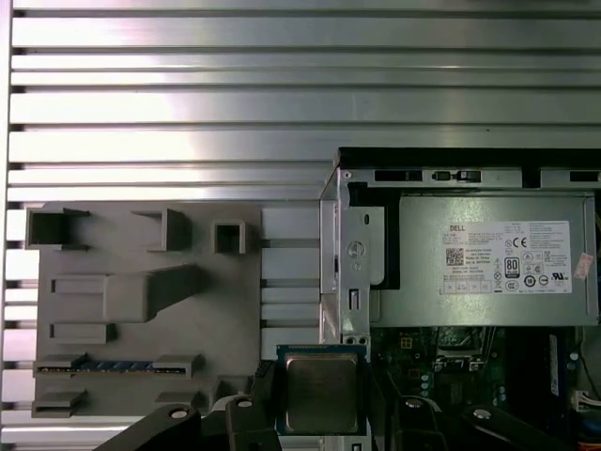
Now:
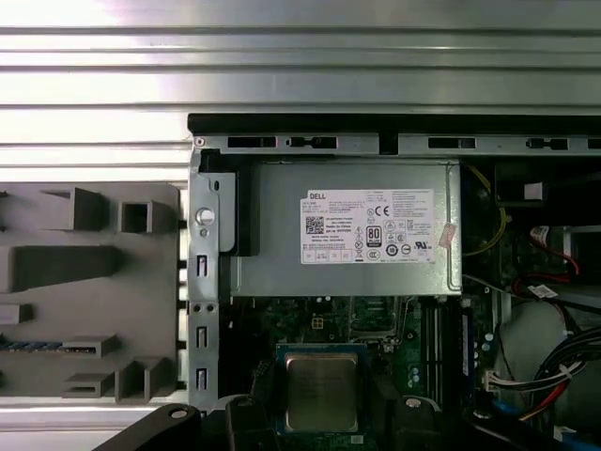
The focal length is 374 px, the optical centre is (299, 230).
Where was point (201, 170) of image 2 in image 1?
[351, 204]
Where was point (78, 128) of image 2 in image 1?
[158, 147]
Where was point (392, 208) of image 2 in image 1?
[529, 239]
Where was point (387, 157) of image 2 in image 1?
[527, 190]
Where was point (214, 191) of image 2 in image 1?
[364, 224]
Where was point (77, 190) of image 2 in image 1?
[169, 211]
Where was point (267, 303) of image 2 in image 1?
hidden
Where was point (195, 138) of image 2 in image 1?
[343, 171]
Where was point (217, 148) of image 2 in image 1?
[364, 182]
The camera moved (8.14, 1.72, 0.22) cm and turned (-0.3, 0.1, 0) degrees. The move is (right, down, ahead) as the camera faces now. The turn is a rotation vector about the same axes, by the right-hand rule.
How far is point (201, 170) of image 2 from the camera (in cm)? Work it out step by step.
Match in image 1: (351, 204)
Lens distortion: small
Without the rotation = (351, 204) rotated by (0.3, -0.1, 0) degrees = (350, 202)
Disparity in x = 350 − 201 = 149 px
Pixels from centre = 350 − 299 = 51 px
Depth = (focal length × move right − pixels from centre × move ahead) / disparity = (374 × 8.14 − 51 × 0.22) / 149 = (3044.36 − 11.22) / 149 = 3033.14 / 149 = 20.4 cm
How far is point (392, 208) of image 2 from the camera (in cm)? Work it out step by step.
Match in image 1: (529, 239)
Lens distortion: small
Without the rotation = (529, 239) rotated by (0.3, -0.1, 0) degrees = (528, 237)
Disparity in x = 528 − 392 = 136 px
Pixels from centre = 528 − 299 = 229 px
Depth = (focal length × move right − pixels from centre × move ahead) / disparity = (374 × 8.14 − 229 × 0.22) / 136 = (3044.36 − 50.38) / 136 = 2993.98 / 136 = 22.0 cm
